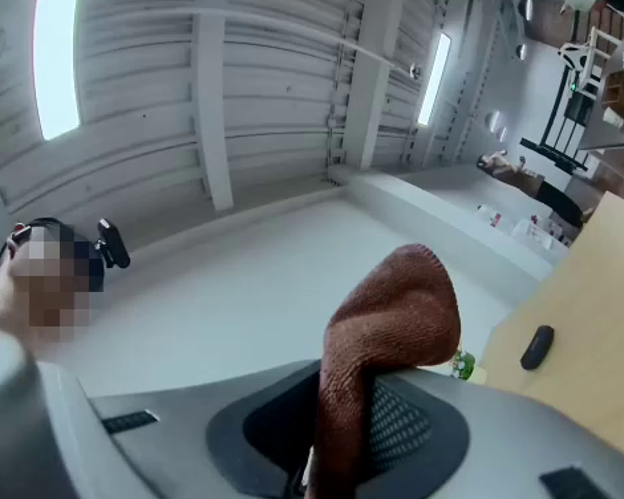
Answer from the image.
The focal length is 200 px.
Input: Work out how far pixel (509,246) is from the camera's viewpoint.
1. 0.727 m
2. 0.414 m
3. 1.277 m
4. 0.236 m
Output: 3
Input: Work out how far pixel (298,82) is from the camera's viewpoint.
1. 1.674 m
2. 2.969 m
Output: 1
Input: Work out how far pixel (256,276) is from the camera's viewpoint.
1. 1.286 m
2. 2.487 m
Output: 1
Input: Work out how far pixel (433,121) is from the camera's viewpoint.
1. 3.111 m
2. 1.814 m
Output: 1
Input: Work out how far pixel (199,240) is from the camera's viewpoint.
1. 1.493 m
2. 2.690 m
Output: 1
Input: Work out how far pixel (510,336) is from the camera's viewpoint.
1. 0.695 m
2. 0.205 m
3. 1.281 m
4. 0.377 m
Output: 1
